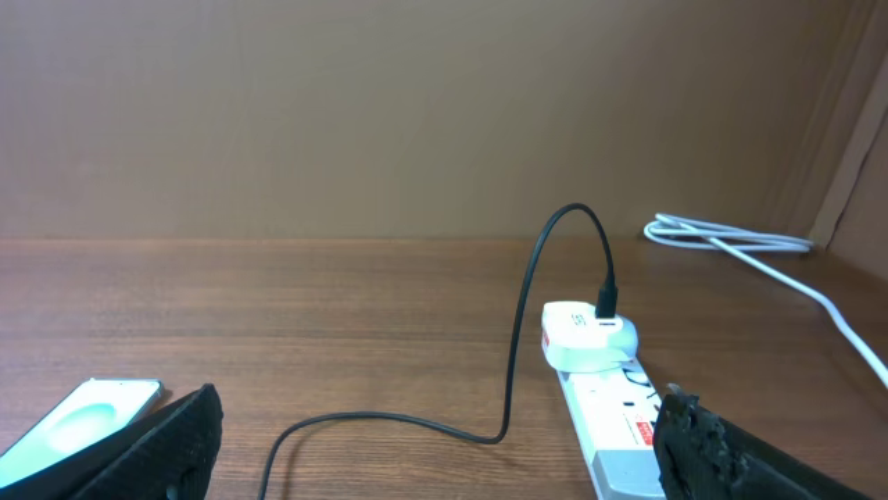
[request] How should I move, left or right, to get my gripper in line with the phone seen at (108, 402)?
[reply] I'd say left.
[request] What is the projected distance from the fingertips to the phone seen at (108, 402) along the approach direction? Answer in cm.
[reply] 18.9 centimeters along the approach axis.
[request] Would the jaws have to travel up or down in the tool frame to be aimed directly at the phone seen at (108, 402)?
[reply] Shift down.
